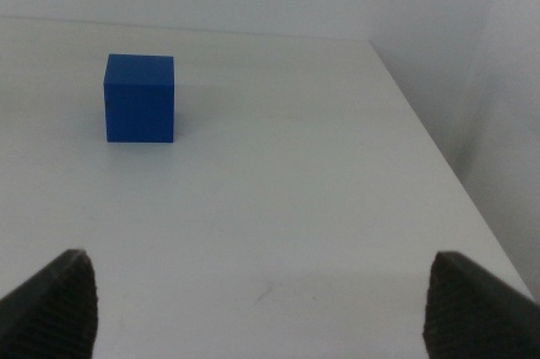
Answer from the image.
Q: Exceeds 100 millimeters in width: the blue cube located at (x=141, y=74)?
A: no
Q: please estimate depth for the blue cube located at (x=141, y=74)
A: ~42.1 centimeters
